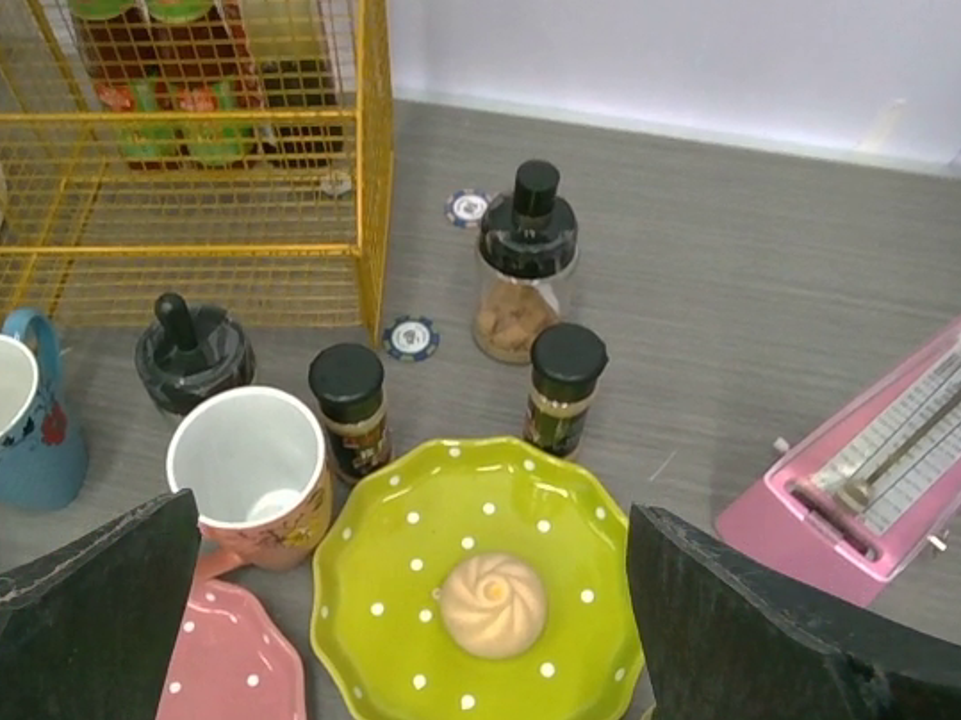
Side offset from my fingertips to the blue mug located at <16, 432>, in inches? Left 8.5 in
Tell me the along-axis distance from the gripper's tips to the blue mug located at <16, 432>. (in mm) 179 mm
